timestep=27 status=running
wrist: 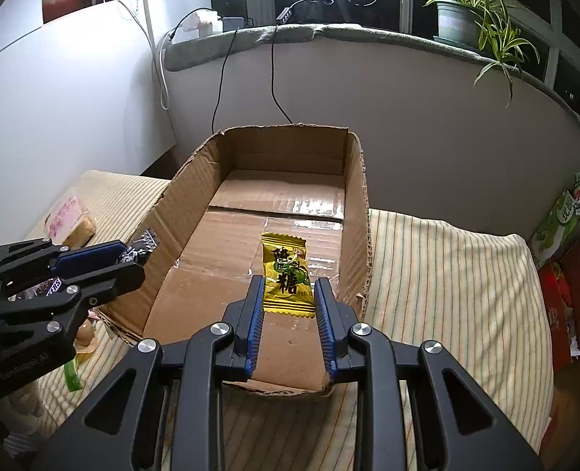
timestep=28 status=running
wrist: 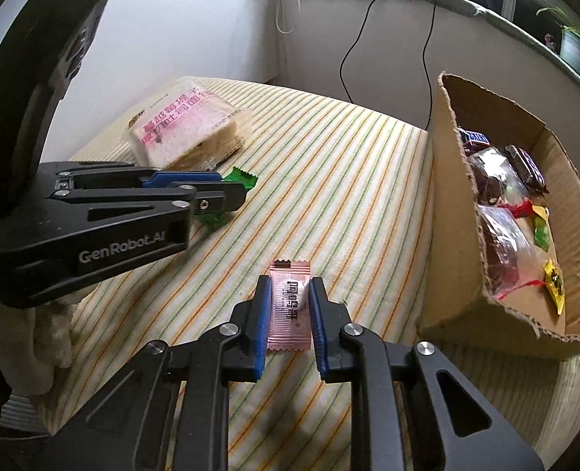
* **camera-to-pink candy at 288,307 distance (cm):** 12
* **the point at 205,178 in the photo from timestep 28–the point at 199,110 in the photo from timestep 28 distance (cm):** 7
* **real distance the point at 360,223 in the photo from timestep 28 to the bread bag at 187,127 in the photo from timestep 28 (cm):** 15
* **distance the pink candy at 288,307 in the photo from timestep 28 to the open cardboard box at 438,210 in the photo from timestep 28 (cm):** 11
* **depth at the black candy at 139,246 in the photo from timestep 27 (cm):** 13
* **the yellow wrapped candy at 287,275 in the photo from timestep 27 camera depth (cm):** 12
